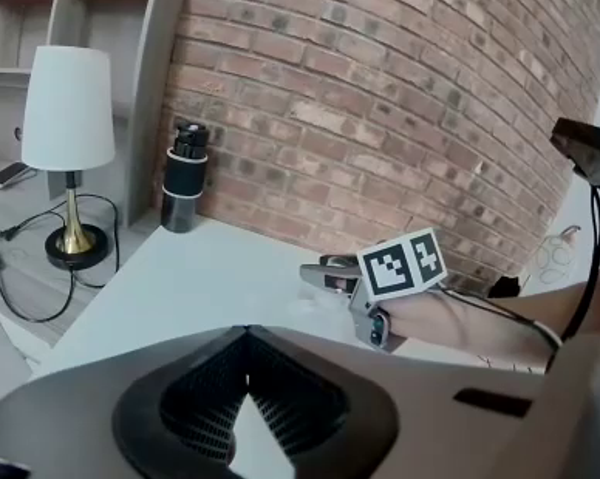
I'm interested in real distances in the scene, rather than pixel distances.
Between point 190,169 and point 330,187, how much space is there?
0.34 metres

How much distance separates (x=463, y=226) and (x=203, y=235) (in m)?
0.77

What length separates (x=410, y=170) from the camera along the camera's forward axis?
590 mm

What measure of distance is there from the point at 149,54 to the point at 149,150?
0.23 meters

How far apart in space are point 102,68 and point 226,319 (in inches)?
17.90

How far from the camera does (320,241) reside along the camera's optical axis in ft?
2.23

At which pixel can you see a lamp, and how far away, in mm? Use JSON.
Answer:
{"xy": [68, 156], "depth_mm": 208}

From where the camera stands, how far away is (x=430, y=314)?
302 millimetres

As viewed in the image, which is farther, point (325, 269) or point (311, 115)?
point (311, 115)

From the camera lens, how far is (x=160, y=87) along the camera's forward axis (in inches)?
15.65

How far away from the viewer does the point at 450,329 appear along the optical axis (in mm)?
296

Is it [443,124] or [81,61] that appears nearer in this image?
[81,61]

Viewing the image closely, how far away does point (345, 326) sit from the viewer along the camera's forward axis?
1.611 ft

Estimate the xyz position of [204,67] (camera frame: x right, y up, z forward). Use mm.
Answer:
(-200, 394, 417)

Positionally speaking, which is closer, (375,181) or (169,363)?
(169,363)

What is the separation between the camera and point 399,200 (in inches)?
24.85

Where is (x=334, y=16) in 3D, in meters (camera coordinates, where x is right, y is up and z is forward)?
(0.103, 0.476, 0.388)

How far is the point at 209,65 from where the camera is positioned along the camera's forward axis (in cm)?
41.6
